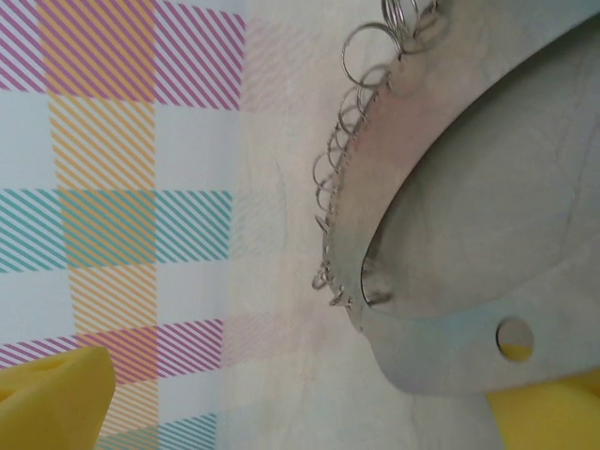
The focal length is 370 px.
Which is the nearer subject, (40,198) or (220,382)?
(40,198)

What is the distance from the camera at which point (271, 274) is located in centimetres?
29.2

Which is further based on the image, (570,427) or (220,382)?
(220,382)

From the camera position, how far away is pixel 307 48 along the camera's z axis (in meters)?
0.22

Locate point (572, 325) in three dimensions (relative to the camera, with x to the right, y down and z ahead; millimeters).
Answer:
(56, 20, 74)

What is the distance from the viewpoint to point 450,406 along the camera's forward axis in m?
0.13

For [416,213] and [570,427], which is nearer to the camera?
[570,427]

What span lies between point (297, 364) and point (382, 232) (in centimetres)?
13.3

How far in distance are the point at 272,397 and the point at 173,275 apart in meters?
0.20

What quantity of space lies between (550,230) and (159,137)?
0.35 m

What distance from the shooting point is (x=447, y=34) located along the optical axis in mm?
120

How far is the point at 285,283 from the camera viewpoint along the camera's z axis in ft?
0.87

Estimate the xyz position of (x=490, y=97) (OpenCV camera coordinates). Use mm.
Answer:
(59, -38, 109)

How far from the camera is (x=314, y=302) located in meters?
0.22

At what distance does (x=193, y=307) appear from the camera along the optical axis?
458mm

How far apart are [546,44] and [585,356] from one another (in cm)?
7.5

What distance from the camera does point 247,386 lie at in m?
0.36

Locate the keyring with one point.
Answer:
[364, 55]
